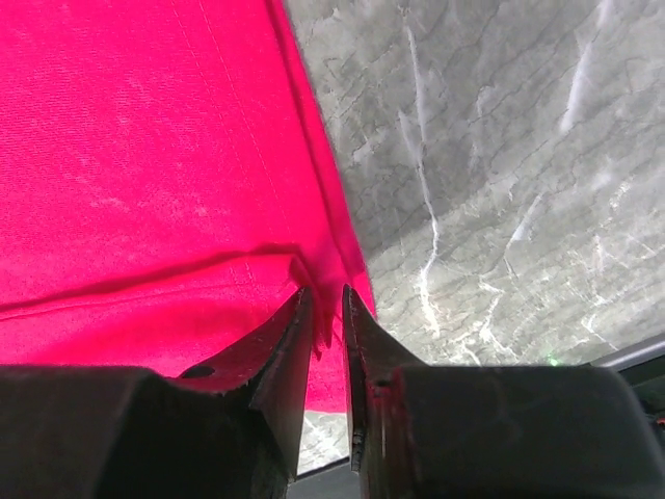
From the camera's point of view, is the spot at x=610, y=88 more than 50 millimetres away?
Yes.
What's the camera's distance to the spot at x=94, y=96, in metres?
Around 0.108 metres.
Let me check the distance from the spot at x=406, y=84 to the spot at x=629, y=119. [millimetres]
Around 68 millimetres.
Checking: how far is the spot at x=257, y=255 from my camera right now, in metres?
Around 0.146 metres.
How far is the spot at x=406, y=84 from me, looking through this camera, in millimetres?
Around 111 millimetres.
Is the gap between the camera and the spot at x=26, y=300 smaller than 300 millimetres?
Yes.
